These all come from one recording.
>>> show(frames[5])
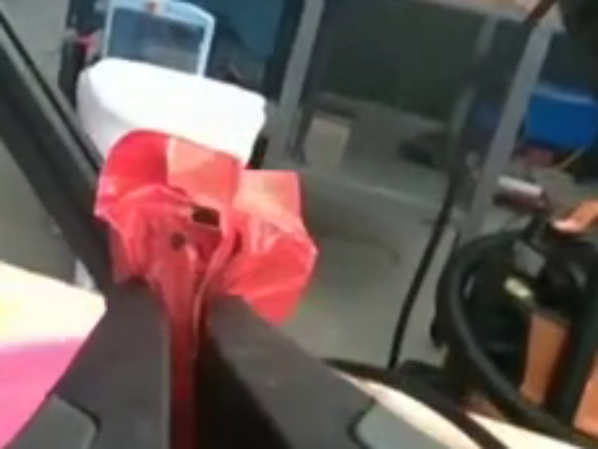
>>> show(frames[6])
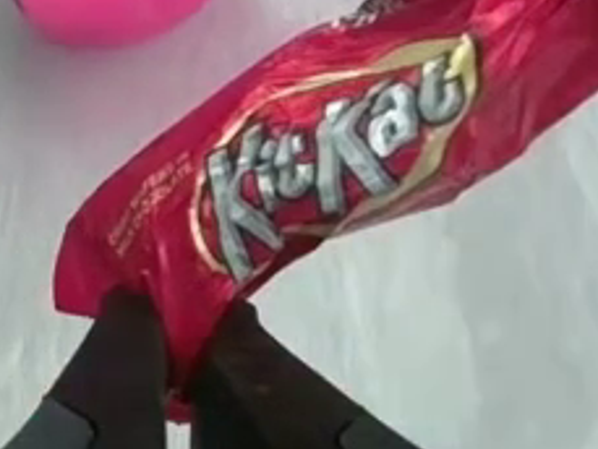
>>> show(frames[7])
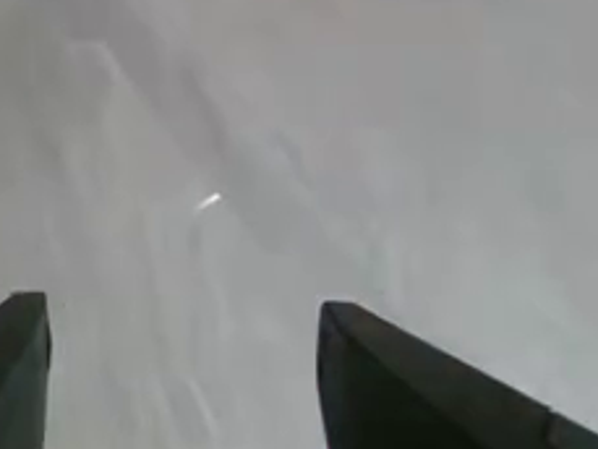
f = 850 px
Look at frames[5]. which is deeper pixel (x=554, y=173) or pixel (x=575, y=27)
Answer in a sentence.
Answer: Pixel (x=554, y=173) is more distant.
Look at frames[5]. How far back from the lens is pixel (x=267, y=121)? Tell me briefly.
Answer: Depth: 2.27 m.
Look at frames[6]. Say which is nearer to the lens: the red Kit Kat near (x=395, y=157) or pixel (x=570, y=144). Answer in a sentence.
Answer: Pretty sure it's the red Kit Kat near (x=395, y=157).
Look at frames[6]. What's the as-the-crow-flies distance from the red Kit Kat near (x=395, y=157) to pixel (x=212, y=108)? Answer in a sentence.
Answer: I get 0.02 m.
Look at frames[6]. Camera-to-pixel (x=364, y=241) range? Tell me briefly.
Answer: Around 0.32 m.
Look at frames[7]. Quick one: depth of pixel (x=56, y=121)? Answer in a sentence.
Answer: The camera is 0.27 m from pixel (x=56, y=121).
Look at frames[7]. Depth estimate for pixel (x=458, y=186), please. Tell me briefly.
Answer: Close to 0.22 m.
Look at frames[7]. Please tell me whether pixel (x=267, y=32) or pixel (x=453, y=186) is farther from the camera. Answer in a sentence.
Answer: Pixel (x=267, y=32) is deeper.
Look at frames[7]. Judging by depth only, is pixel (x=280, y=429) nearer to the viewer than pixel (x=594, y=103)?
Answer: Yes
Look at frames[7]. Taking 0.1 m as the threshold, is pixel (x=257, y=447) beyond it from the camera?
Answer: Yes
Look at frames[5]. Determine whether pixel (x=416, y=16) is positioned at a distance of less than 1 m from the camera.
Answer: No
